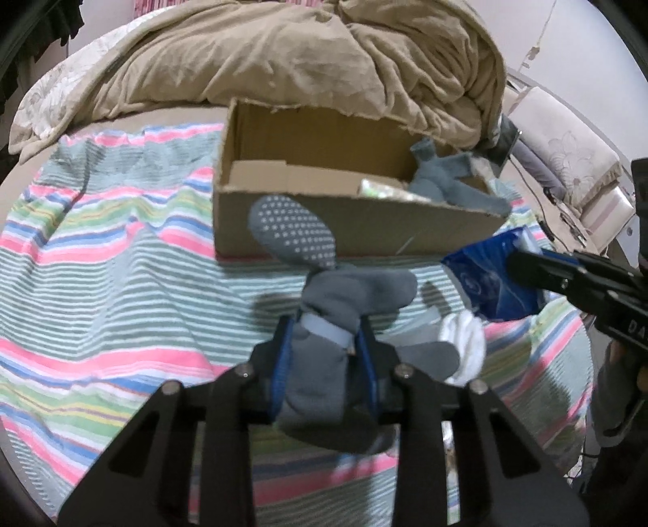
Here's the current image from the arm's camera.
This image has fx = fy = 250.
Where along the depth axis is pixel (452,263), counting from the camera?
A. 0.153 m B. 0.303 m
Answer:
A.
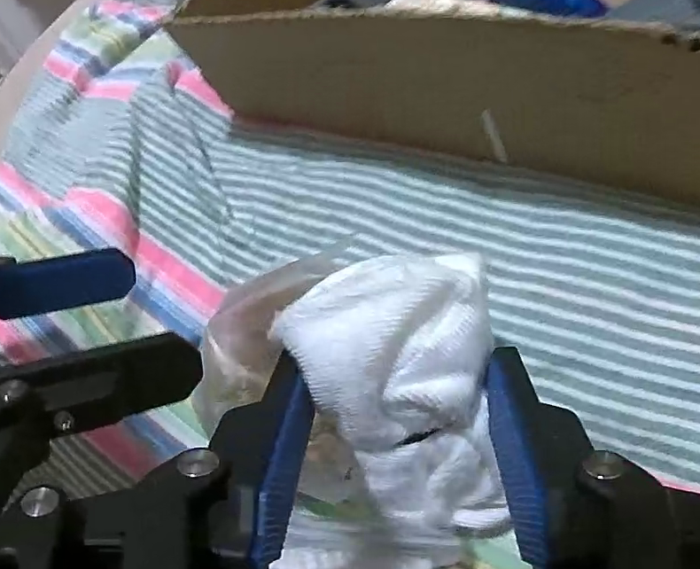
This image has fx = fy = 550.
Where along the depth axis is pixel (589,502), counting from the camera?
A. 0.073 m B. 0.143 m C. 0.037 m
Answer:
A.
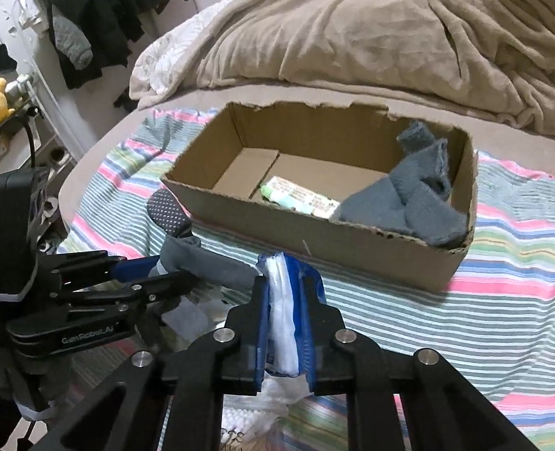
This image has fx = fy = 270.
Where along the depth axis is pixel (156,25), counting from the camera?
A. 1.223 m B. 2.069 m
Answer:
A.
